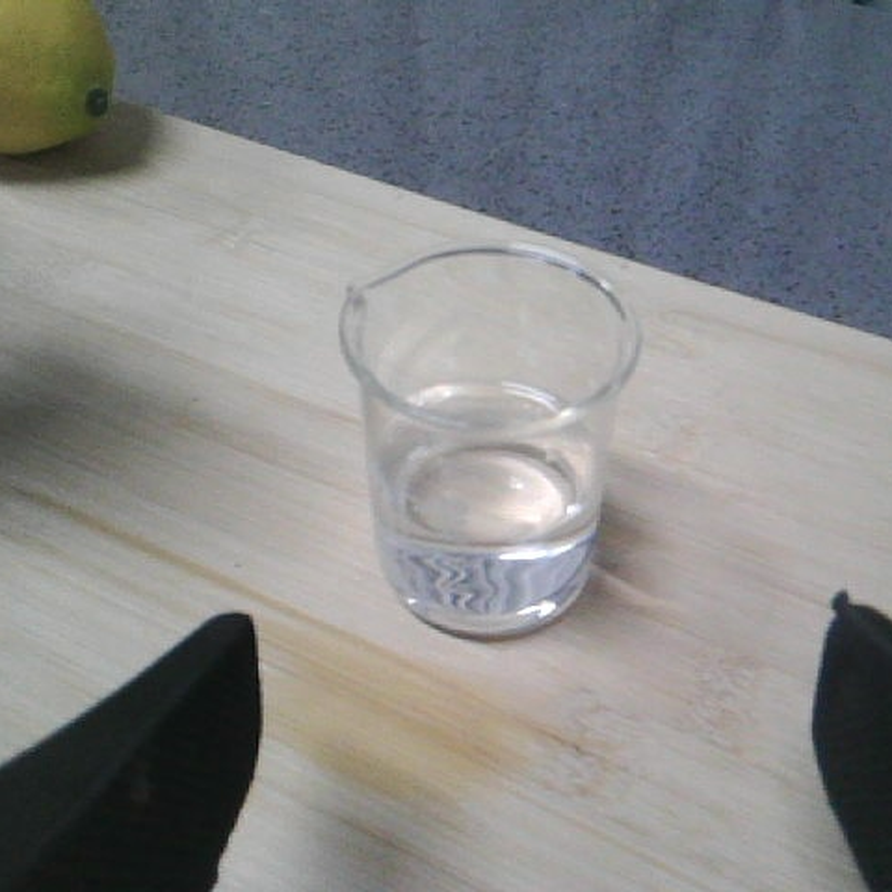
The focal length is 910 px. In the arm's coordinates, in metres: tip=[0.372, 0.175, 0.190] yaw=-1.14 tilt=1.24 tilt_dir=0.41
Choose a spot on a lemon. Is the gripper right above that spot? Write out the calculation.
Lemon: at (32, 60)
Going straight down, the gripper lands at: (546, 847)
Offset right in the picture ≈ -0.142 m
Offset up in the picture ≈ 0.195 m
Picture right, in the arm's axes = (cos(yaw), sin(yaw)) = (cos(-1.14), sin(-1.14)) = (0.418, -0.909)
Picture up, in the arm's axes = (-sin(yaw), cos(yaw)) = (0.909, 0.418)
Move = offset right × picture right + offset up × picture up = -0.142 × (0.418, -0.909) + 0.195 × (0.909, 0.418) = (0.118, 0.211) m
Target = tip + move = (0.372, 0.175) + (0.118, 0.211) = (0.490, 0.386) m
Length of the move = √(0.118² + 0.211²) = 0.242 m
Lined up (within 0.02 m)? 0.242 ≥ 0.02, so no
